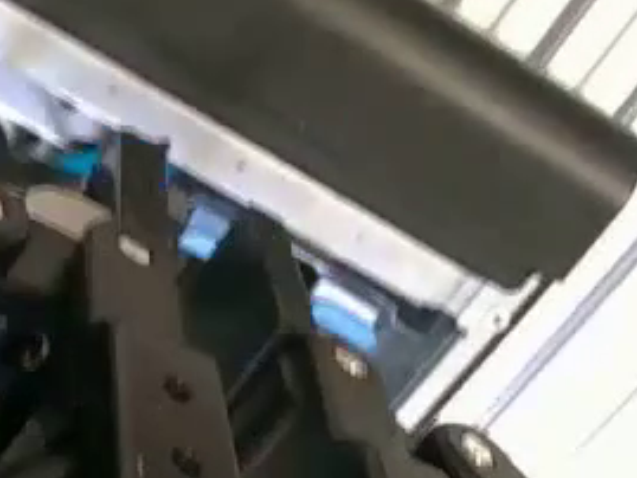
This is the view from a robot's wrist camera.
range delta pixel column 529, row 453 minus pixel column 436, row 211 - 9 in
pixel column 562, row 330 vs pixel column 143, row 22 closest - pixel column 143, row 22
pixel column 356, row 436 camera depth - 4 in
nearer to lens (pixel column 365, row 313 / pixel column 105, row 384) - pixel column 105, row 384
spatial distance pixel column 365, row 313 to pixel column 562, row 330 - 8 in
